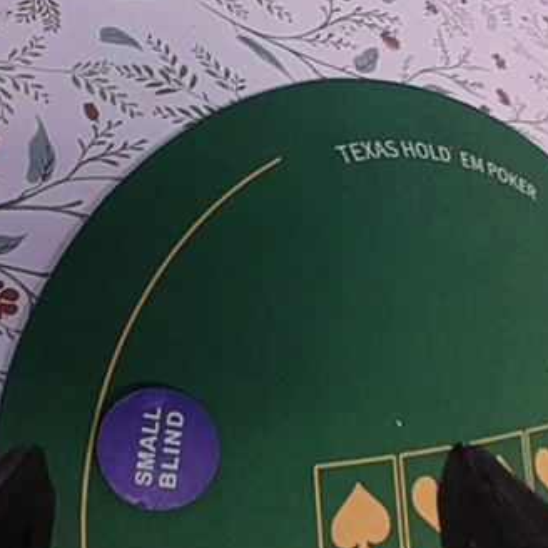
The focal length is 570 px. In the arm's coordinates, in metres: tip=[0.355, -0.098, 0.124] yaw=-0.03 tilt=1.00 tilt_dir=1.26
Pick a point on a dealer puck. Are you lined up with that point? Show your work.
Dealer puck: at (157, 448)
Going straight down, the gripper lands at: (122, 473)
Error right in the picture ≈ 0.013 m
Error up in the picture ≈ 0.010 m
Picture right, in the arm's axes = (cos(yaw), sin(yaw)) = (cos(-0.03), sin(-0.03)) = (1.000, -0.030)
Picture up, in the arm's axes = (-sin(yaw), cos(yaw)) = (0.030, 1.000)
Move = error right · picture right + error up · picture up = 0.013 · (1.000, -0.030) + 0.010 · (0.030, 1.000) = (0.013, 0.010) m
New position = tip + move = (0.355, -0.098) + (0.013, 0.010) = (0.368, -0.088) m
Length of the move = √(0.013² + 0.010²) = 0.016 m
Lined up (within 0.02 m)? 0.016 < 0.02, so yes
